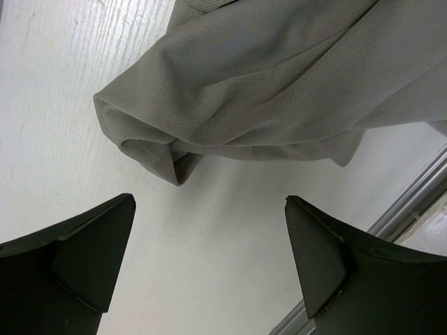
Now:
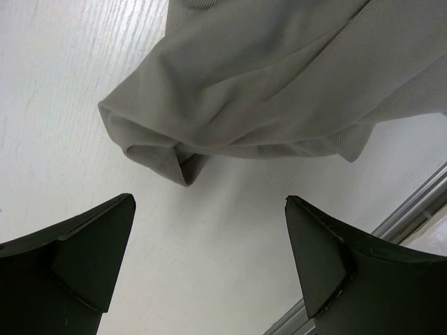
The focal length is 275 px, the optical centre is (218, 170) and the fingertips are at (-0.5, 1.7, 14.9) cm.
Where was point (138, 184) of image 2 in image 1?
[131, 185]
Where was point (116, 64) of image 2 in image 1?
[112, 70]
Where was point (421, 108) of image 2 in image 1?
[410, 116]
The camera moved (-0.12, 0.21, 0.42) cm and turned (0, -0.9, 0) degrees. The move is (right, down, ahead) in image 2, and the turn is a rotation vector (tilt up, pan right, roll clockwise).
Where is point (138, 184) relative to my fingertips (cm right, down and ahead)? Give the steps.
Match in image 1: (131, 185)
Lens distortion: small
Corrected for the turn = (131, 185) rotated by (0, 0.9, 0) degrees = (136, 185)
Disparity in x = 136 - 138 = -2 px, too small to triangulate
Depth by eye ≈ 21.4 cm
Right of the camera = (x - centre x) · depth / focal length = (138 - 218) · 21.4 / 275 = -6.2 cm
Down from the camera = (y - centre y) · depth / focal length = (184 - 170) · 21.4 / 275 = 1.1 cm
Offset = (right, down, depth) - fingertips = (-6.2, 1.1, 21.4) - (-0.5, 1.7, 14.9) = (-5.7, -0.6, 6.5) cm
Would the fingertips close on that exact spot? no
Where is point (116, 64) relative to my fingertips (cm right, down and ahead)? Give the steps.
Match in image 1: (112, 70)
Lens distortion: small
Corrected for the turn = (112, 70) rotated by (0, 0.9, 0) degrees = (117, 71)
Disparity in y = 71 - 64 = 7 px, too small to triangulate
Depth by eye ≈ 16.9 cm
Right of the camera = (x - centre x) · depth / focal length = (116 - 218) · 16.9 / 275 = -6.3 cm
Down from the camera = (y - centre y) · depth / focal length = (64 - 170) · 16.9 / 275 = -6.5 cm
Offset = (right, down, depth) - fingertips = (-6.3, -6.5, 16.9) - (-0.5, 1.7, 14.9) = (-5.8, -8.2, 2.0) cm
Would the fingertips close on that exact spot? no
